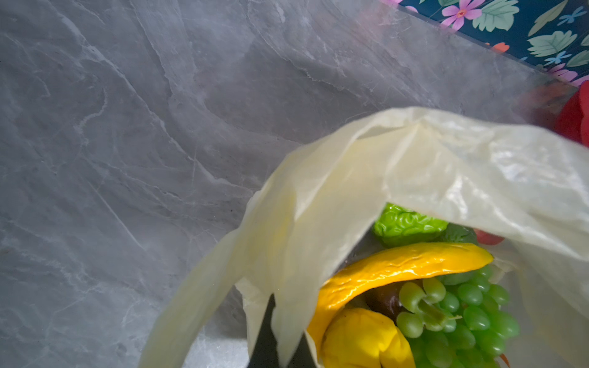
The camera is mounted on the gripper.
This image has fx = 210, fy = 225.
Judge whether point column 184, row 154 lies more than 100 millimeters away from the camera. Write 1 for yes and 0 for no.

1

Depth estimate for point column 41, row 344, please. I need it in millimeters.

The range from the camera to point column 41, row 344 is 133 millimeters.

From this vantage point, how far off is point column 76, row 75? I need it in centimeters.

Relative to the camera, point column 76, row 75 sits at a depth of 16.8 centimeters.

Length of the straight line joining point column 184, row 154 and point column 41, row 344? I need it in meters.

The actual distance between point column 184, row 154 and point column 41, row 344 is close to 0.160 meters.

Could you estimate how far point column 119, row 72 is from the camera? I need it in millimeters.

Point column 119, row 72 appears at a camera distance of 180 millimeters.

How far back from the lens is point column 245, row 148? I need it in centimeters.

The estimated depth of point column 245, row 148 from the camera is 20.5 centimeters.

